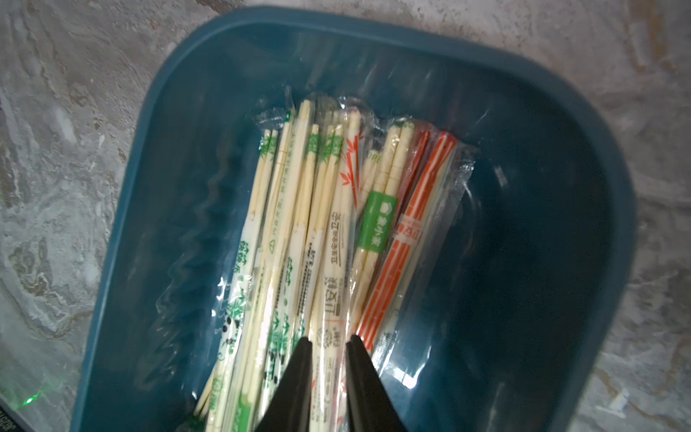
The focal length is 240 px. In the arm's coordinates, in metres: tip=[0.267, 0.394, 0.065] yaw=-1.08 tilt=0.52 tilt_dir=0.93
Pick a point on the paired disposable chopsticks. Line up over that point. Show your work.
Paired disposable chopsticks: at (335, 261)
Where the gripper would land: (346, 321)
Gap right in the image ≈ -0.006 m
Gap up in the image ≈ 0.028 m
Image right, in the arm's axes = (cos(yaw), sin(yaw)) = (cos(-1.08), sin(-1.08)) = (0.471, -0.882)
Image up, in the arm's axes = (-sin(yaw), cos(yaw)) = (0.882, 0.471)
Move = gap right × image right + gap up × image up = -0.006 × (0.471, -0.882) + 0.028 × (0.882, 0.471) = (0.022, 0.018) m
New position = tip + move = (0.267, 0.394) + (0.022, 0.018) = (0.289, 0.412) m
Length of the move = √(0.022² + 0.018²) = 0.028 m
Lined up before moving (within 0.02 m)? 0.028 ≥ 0.02, so no
